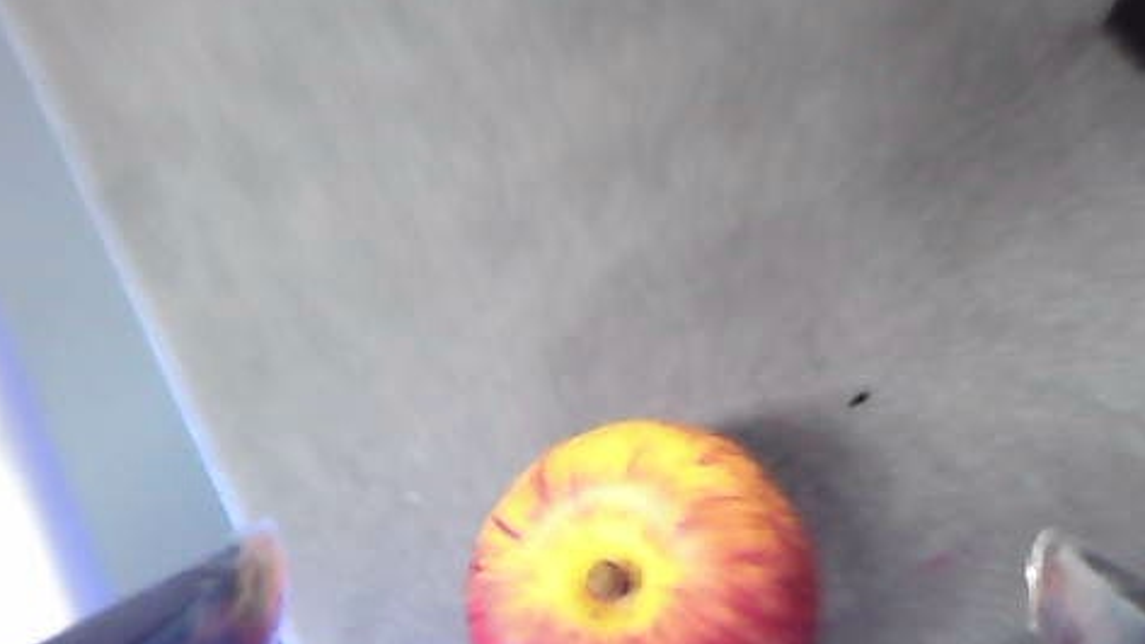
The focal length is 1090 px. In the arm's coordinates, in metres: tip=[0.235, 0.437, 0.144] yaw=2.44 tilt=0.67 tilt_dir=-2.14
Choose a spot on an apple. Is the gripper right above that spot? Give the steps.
Apple: pixel (642, 594)
Spot straight below the gripper: (700, 601)
Offset right in the picture ~ -0.011 m
Offset up in the picture ~ 0.001 m
Picture right, in the arm's axes = (cos(yaw), sin(yaw)) = (cos(2.44), sin(2.44)) = (-0.764, 0.645)
Picture up, in the arm's axes = (-sin(yaw), cos(yaw)) = (-0.645, -0.764)
Move = offset right * picture right + offset up * picture up = -0.011 * (-0.764, 0.645) + 0.001 * (-0.645, -0.764) = (0.008, -0.008) m
Target = tip + move = (0.235, 0.437) + (0.008, -0.008) = (0.243, 0.429) m
Distance to move = sqrt(0.008**2 + (-0.008)**2) = 0.011 m
Lined up (within 0.02 m)? 0.011 < 0.02, so yes
